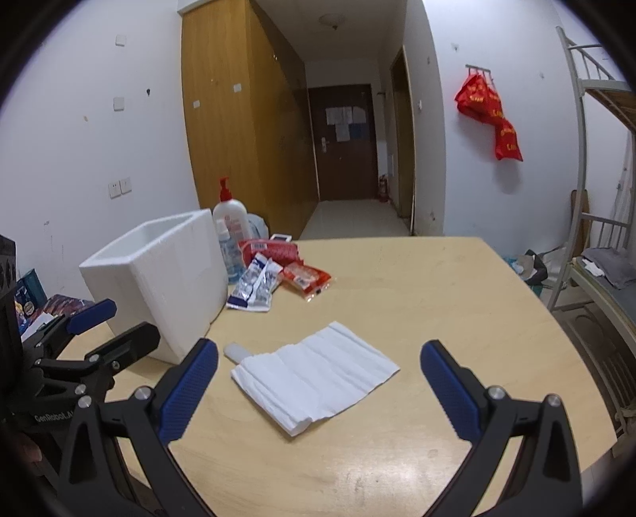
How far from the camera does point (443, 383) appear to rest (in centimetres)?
8.1

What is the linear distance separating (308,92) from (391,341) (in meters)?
4.267

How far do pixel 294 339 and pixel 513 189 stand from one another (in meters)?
1.859

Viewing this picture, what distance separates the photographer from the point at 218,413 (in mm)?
215

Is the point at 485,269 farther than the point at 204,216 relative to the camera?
Yes

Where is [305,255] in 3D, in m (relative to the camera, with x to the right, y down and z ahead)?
(-0.028, -0.034, 0.541)

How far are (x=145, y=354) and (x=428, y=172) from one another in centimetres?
205.6

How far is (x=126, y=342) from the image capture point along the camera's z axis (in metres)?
0.102

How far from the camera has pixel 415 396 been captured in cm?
21.6

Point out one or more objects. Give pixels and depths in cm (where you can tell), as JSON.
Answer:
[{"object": "smaller bottle", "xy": [227, 255]}, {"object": "pump bottle", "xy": [231, 215], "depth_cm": 48.2}]

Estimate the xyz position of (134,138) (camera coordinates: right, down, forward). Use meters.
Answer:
(-1.120, -0.804, 0.997)

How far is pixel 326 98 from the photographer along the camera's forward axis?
328.4 cm

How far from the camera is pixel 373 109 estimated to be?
3.277 meters

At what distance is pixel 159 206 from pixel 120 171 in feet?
1.340

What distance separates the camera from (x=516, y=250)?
1478mm

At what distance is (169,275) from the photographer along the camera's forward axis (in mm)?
261

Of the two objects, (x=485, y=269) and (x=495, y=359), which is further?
(x=485, y=269)

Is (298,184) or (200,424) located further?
(298,184)
